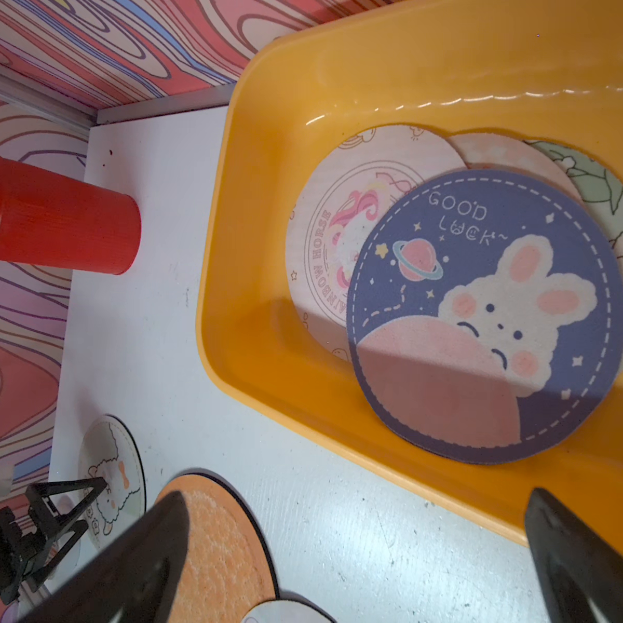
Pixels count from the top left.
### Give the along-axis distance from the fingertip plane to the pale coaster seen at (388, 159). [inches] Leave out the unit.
9.5

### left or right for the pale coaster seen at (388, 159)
right

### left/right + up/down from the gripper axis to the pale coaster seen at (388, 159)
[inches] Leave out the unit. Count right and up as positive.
0.7, 2.5

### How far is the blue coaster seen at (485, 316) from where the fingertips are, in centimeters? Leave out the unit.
17.0

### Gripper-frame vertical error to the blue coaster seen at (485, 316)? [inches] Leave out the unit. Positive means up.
-0.8

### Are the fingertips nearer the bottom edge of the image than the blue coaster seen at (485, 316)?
yes

